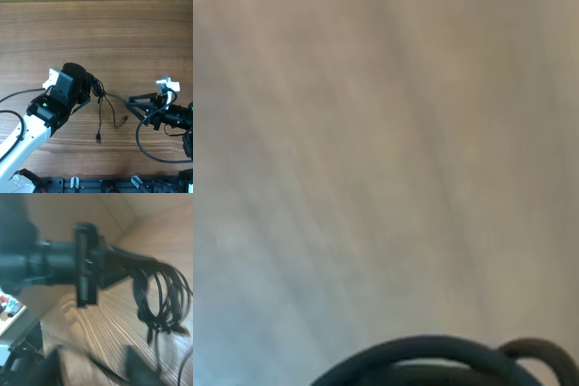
The surface at (389,46) sits 26.5 centimetres from the camera.
The distance of the surface at (340,152) from the surface at (408,300) is about 7.1 centimetres.
The segment joining the surface at (278,165) and the surface at (241,118) has a length of 1.9 centimetres.
The Euclidean distance from the surface at (570,281) to the surface at (389,46) measures 15.9 centimetres.
Seen from the camera, of the surface at (241,118) and the surface at (408,300) the further one is the surface at (408,300).
The distance from the camera to the surface at (570,281) is 36.4 centimetres.
The camera is separated from the surface at (278,165) by 25.6 centimetres.
The camera's distance to the surface at (340,152) comes out to 26.7 centimetres.
